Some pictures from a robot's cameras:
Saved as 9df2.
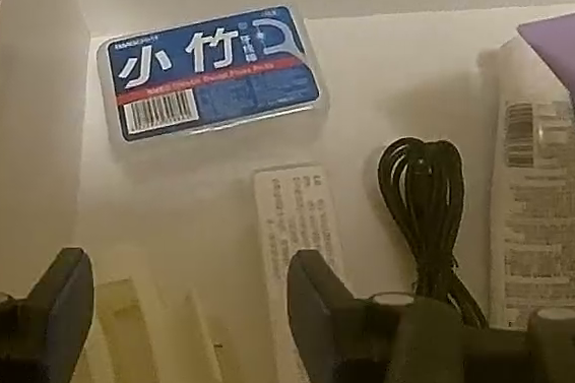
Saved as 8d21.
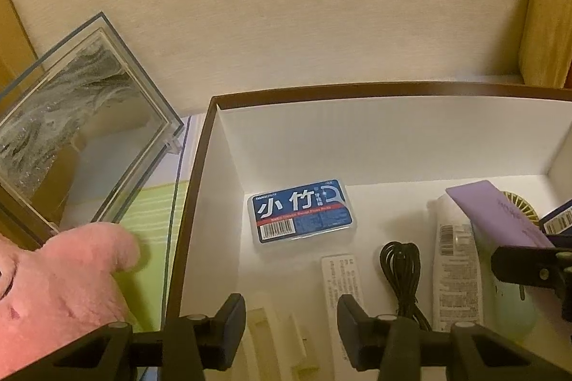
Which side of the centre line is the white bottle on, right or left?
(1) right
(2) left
1
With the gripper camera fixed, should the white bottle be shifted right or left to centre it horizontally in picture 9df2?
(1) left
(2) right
1
